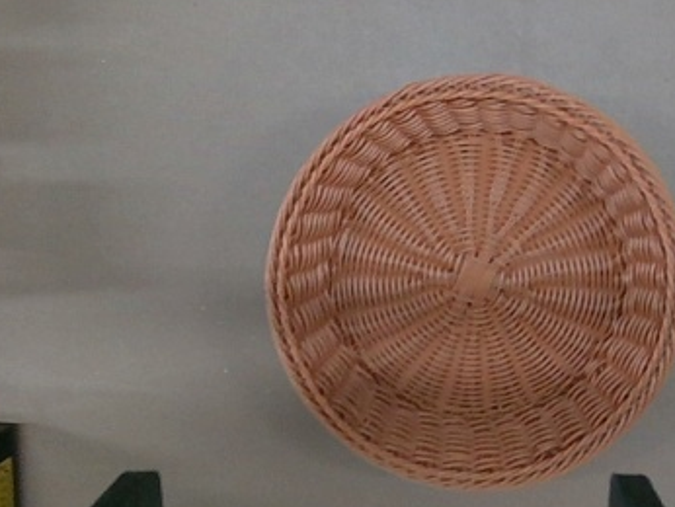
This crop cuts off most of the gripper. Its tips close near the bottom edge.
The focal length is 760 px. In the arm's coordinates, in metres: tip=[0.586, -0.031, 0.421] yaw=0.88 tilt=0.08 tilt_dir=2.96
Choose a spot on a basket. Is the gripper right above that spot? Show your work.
Basket: at (478, 270)
Where the gripper would land: (450, 260)
Gap right in the picture ~ 0.021 m
Gap up in the picture ~ -0.008 m
Picture right, in the arm's axes = (cos(yaw), sin(yaw)) = (cos(0.88), sin(0.88)) = (0.637, 0.771)
Picture up, in the arm's axes = (-sin(yaw), cos(yaw)) = (-0.771, 0.637)
Move = gap right * picture right + gap up * picture up = 0.021 * (0.637, 0.771) + (-0.008) * (-0.771, 0.637) = (0.020, 0.011) m
New position = tip + move = (0.586, -0.031) + (0.020, 0.011) = (0.606, -0.020) m
Length of the move = sqrt(0.020**2 + 0.011**2) = 0.023 m
Lined up (within 0.02 m)? 0.023 >= 0.02, so no
